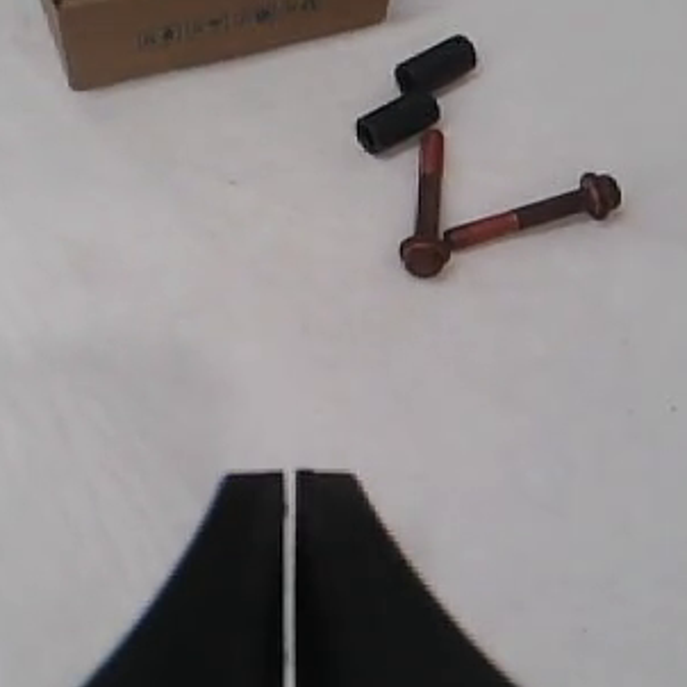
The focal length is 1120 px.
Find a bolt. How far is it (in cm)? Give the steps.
Position in the image: (599, 196)
Opposite edges: (451, 227), (620, 191)
Size in the image = √((620 − 451)² + (227 − 191)²) = 173 px
Real size ≈ 6.9 cm
Distance from the camera = focal length × real size ÷ size in the image = 1120 × 6.9 ÷ 173 = 44.7 cm
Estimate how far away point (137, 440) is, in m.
0.398
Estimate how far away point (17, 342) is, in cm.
41.7
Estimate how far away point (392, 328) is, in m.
0.427
